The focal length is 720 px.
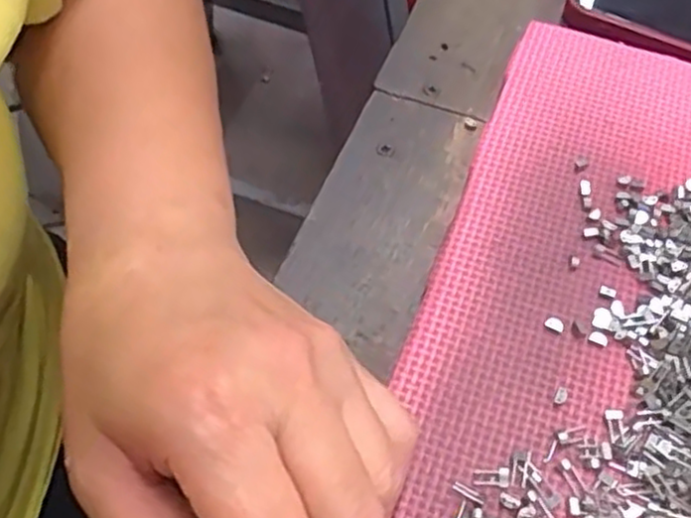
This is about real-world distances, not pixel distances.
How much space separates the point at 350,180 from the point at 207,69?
0.076 m

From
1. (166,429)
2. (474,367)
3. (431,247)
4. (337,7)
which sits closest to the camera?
(166,429)

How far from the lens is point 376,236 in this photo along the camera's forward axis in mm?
307

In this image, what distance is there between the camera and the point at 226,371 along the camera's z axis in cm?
17.6

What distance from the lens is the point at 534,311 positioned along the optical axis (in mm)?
269

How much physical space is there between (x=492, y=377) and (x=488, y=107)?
0.144m

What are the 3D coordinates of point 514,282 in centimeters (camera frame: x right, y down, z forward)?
(6.7, 0.9, 27.7)

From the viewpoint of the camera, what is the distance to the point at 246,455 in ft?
0.560

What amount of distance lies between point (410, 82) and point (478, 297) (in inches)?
5.12

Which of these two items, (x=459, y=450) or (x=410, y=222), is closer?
(x=459, y=450)

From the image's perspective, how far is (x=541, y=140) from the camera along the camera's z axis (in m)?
0.315

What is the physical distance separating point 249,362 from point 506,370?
115mm

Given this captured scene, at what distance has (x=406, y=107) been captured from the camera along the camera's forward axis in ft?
1.144

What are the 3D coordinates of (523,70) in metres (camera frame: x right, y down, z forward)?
(0.087, -0.091, 0.343)

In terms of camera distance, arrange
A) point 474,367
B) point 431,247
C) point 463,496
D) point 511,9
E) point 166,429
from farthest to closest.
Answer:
1. point 511,9
2. point 431,247
3. point 474,367
4. point 463,496
5. point 166,429

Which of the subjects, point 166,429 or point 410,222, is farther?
point 410,222

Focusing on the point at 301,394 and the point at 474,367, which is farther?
the point at 474,367

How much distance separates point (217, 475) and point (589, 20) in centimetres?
30.2

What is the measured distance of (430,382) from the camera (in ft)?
0.843

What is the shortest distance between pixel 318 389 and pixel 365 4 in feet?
1.904

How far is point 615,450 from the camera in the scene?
0.783 feet

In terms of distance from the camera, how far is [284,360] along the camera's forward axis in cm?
18.2

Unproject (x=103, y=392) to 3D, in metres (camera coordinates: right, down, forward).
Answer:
(-0.059, 0.033, 0.187)
